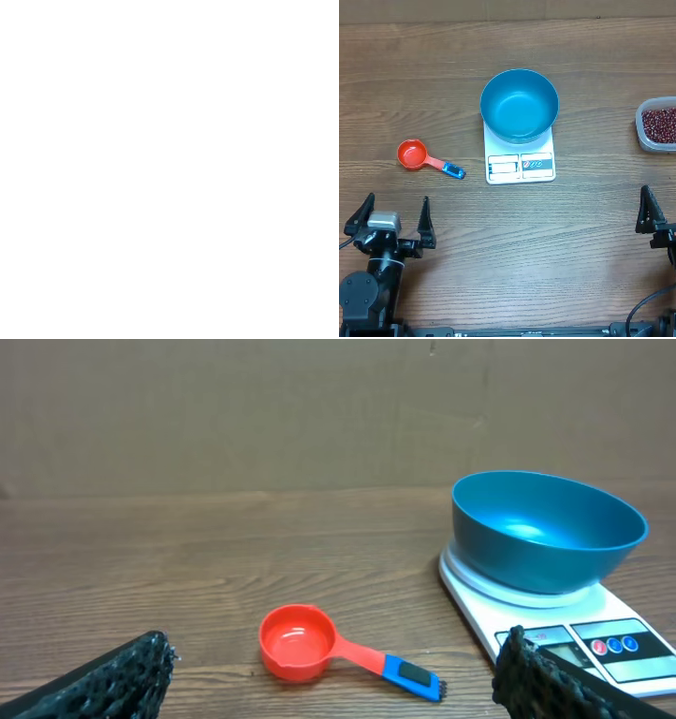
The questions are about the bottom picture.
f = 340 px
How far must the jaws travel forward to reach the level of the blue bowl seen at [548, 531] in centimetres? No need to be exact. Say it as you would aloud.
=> Twenty-eight centimetres.
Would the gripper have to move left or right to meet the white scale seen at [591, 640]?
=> Right.
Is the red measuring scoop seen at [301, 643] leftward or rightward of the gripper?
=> Left.
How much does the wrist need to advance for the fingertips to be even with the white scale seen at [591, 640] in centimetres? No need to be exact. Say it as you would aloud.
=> Fifteen centimetres.
